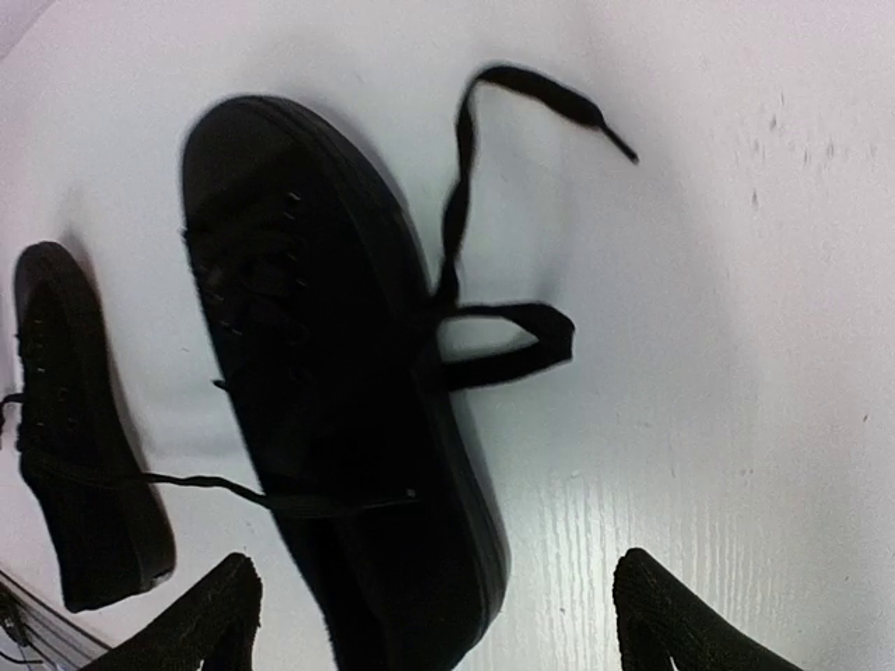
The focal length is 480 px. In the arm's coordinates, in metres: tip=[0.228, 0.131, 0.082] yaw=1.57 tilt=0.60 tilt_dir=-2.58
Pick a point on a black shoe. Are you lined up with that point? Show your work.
Black shoe: pixel (322, 378)
Spot straight below the gripper: (522, 477)
Offset right in the image ~ -0.059 m
Offset up in the image ~ 0.040 m
Image right, in the arm's axes = (cos(yaw), sin(yaw)) = (cos(1.57), sin(1.57)) = (0.001, 1.000)
Image up, in the arm's axes = (-sin(yaw), cos(yaw)) = (-1.000, 0.001)
Move = offset right * image right + offset up * image up = -0.059 * (0.001, 1.000) + 0.040 * (-1.000, 0.001) = (-0.040, -0.059) m
Target = tip + move = (0.228, 0.131) + (-0.040, -0.059) = (0.188, 0.072) m
Distance to move = sqrt((-0.040)**2 + (-0.059)**2) = 0.071 m
Lined up (within 0.02 m)? 0.071 >= 0.02, so no
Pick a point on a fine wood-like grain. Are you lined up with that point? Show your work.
Fine wood-like grain: pixel (602, 531)
Spot straight below the gripper: (522, 477)
Offset right in the image ~ 0.032 m
Offset up in the image ~ -0.021 m
Image right, in the arm's axes = (cos(yaw), sin(yaw)) = (cos(1.57), sin(1.57)) = (0.001, 1.000)
Image up, in the arm's axes = (-sin(yaw), cos(yaw)) = (-1.000, 0.001)
Move = offset right * image right + offset up * image up = 0.032 * (0.001, 1.000) + (-0.021) * (-1.000, 0.001) = (0.021, 0.032) m
Target = tip + move = (0.228, 0.131) + (0.021, 0.032) = (0.249, 0.163) m
Distance to move = sqrt(0.021**2 + 0.032**2) = 0.038 m
Lined up (within 0.02 m)? 0.038 >= 0.02, so no
